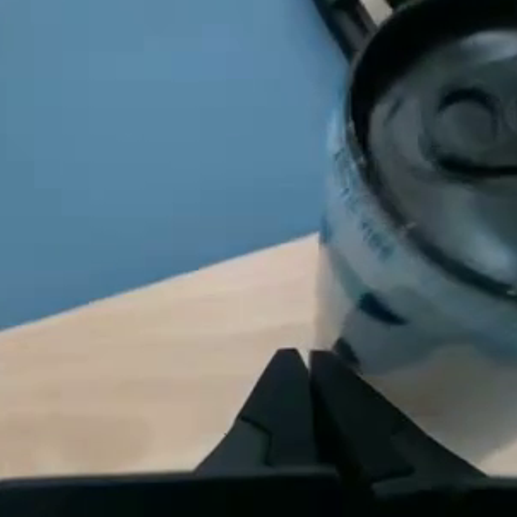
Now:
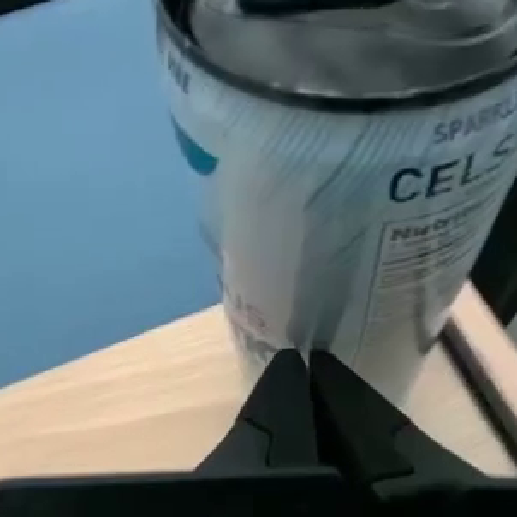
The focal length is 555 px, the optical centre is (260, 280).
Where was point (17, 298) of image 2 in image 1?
[105, 225]
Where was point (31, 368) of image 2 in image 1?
[120, 288]
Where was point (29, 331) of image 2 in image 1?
[117, 255]
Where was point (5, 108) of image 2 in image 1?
[88, 48]
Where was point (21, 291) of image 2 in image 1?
[108, 219]
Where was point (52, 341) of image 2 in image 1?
[138, 265]
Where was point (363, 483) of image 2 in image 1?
on the gripper
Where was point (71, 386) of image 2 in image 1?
[173, 298]
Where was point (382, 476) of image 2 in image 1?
on the gripper
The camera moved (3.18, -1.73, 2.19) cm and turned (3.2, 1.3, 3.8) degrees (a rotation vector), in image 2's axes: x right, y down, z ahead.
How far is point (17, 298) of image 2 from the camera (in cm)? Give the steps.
In image 1: (105, 225)
Lens distortion: small
Corrected for the turn = (105, 225) rotated by (-3.2, -1.3, -3.8) degrees = (90, 267)
Shift in x = 90 − 17 = 73 px
Pixels from centre = 90 − 260 = -170 px
Depth = (focal length × move right − pixels from centre × move ahead) / shift = (555 × 3.18 − (-170) × 2.19) / 73 = (1764.9 − (-372.3)) / 73 = 2137.2 / 73 = 29.3 cm
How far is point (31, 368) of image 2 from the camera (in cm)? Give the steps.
In image 1: (120, 288)
Lens distortion: small
Corrected for the turn = (120, 288) rotated by (-3.2, -1.3, -3.8) degrees = (108, 329)
Shift in x = 108 − 31 = 77 px
Pixels from centre = 108 − 260 = -152 px
Depth = (focal length × move right − pixels from centre × move ahead) / shift = (555 × 3.18 − (-152) × 2.19) / 77 = (1764.9 − (-332.88)) / 77 = 2097.78 / 77 = 27.2 cm
